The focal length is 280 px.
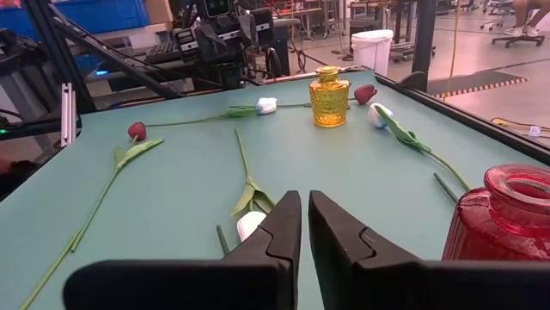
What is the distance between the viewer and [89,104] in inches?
26.49

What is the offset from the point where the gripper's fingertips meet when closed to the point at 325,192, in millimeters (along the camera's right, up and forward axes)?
(46, -25, 230)

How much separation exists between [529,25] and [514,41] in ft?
0.723

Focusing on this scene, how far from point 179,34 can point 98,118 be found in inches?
12.96

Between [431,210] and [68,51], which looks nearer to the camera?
[431,210]

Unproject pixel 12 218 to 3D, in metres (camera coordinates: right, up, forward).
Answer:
(-0.345, -0.080, 0.357)

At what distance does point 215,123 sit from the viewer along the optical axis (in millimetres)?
562

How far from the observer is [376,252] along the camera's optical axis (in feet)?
0.202

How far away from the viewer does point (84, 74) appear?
0.648m

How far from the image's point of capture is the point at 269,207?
0.325 meters

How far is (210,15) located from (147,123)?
261 millimetres

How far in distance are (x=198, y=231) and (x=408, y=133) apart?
0.324 m

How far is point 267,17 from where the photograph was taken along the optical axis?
52.6cm

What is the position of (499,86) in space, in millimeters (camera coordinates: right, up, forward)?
(2166, 685, 2705)

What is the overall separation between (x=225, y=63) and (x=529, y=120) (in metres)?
2.468

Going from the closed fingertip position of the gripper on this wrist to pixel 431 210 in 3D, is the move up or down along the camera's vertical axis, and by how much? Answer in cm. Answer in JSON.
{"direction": "down", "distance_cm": 3.9}

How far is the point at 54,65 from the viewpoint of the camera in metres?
0.607

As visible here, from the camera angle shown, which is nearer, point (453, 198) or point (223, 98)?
point (453, 198)

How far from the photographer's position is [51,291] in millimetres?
254

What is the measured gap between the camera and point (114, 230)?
1.048ft

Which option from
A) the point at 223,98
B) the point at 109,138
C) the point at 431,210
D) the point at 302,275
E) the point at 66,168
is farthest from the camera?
the point at 223,98

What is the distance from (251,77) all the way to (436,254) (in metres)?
0.629

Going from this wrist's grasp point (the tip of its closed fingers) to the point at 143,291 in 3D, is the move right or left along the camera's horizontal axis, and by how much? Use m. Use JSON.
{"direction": "left", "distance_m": 0.028}

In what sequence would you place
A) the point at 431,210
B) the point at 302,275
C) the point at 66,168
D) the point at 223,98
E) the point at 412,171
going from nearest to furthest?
the point at 302,275 → the point at 431,210 → the point at 412,171 → the point at 66,168 → the point at 223,98

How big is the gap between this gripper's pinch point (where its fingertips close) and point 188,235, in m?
0.229

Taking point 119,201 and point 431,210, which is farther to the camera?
point 119,201

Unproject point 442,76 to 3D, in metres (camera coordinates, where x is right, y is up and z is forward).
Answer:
(1.793, 0.880, 3.038)
